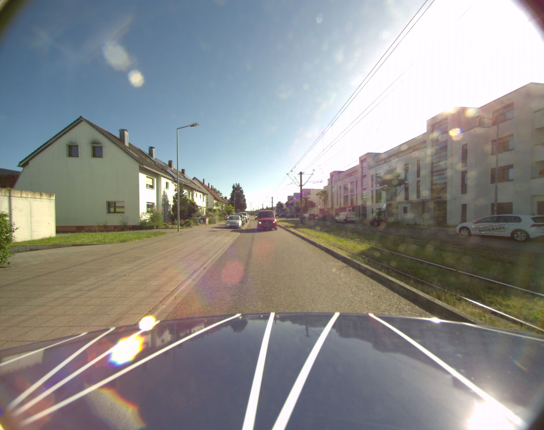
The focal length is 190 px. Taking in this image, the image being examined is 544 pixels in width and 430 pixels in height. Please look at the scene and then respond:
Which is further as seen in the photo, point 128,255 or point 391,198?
point 391,198

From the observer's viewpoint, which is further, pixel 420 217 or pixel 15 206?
pixel 420 217

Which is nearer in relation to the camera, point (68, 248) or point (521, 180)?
point (68, 248)

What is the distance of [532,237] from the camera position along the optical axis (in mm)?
9755

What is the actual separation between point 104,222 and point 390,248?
23908 mm

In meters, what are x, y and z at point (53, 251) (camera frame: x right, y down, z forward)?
(-10.22, 1.59, 8.90)

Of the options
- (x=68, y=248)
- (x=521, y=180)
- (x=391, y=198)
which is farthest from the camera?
(x=391, y=198)

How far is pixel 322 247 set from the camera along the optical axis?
8143 mm

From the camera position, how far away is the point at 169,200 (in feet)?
80.6

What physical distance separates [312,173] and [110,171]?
22184 mm

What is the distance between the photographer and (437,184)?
23914 mm

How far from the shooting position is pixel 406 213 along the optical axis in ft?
77.1

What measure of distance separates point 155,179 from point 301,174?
1798 centimetres

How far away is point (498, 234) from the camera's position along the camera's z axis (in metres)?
11.1

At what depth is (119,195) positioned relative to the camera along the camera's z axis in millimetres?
18713

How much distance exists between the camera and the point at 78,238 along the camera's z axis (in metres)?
11.4

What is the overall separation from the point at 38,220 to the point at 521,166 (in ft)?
117

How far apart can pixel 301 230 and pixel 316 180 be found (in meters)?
11.1

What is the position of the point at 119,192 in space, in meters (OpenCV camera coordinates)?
(-15.03, -2.41, 18.71)

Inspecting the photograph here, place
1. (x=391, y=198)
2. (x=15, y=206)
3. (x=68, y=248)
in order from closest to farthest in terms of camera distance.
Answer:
1. (x=68, y=248)
2. (x=15, y=206)
3. (x=391, y=198)

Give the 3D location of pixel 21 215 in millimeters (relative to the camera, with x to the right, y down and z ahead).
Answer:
(-12977, -81, 9863)

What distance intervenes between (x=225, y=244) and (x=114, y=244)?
17.4ft

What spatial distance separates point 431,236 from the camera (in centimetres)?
1260
